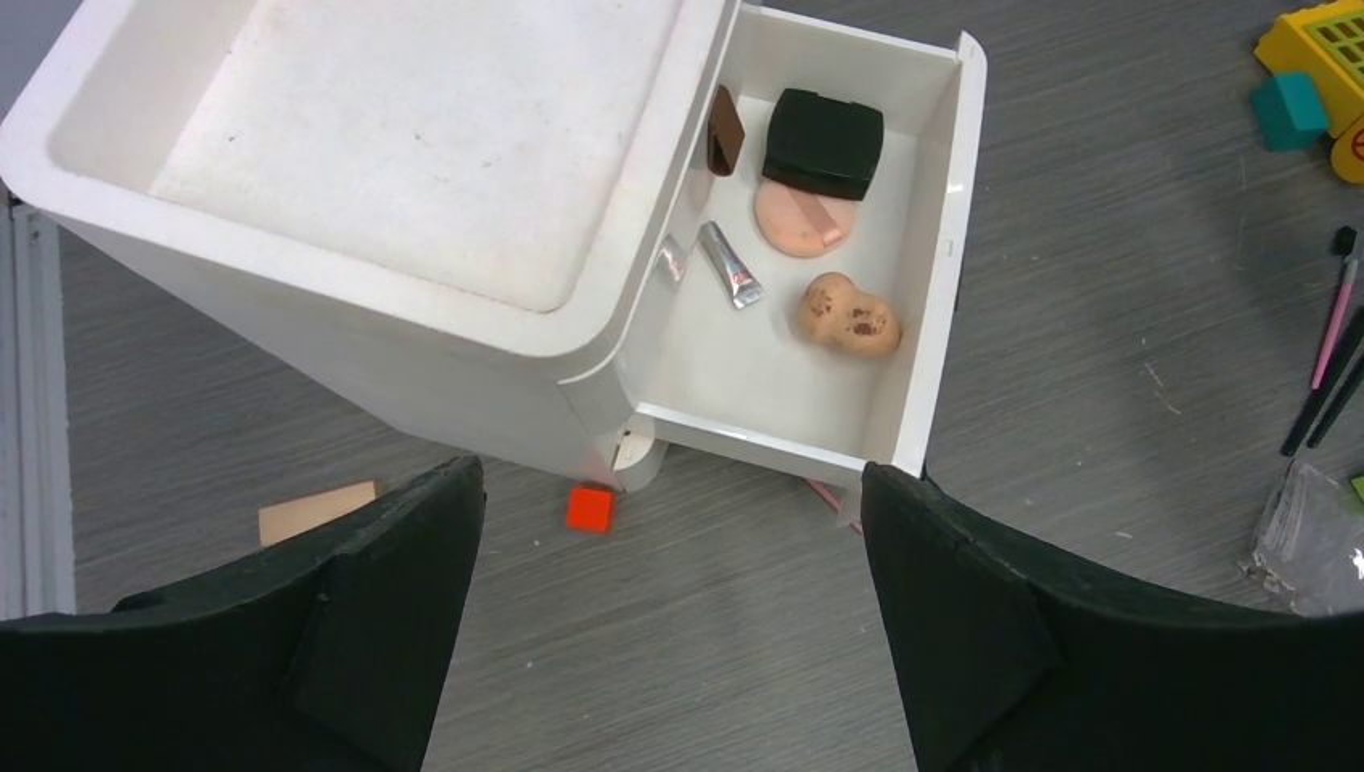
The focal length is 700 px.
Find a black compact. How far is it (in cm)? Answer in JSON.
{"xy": [825, 132], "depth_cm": 40.1}
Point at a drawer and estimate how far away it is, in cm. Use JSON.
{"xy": [755, 394], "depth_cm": 38.4}
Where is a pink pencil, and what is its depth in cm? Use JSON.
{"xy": [1351, 264], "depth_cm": 48.8}
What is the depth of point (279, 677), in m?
0.074
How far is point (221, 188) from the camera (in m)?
0.249
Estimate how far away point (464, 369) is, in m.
0.251
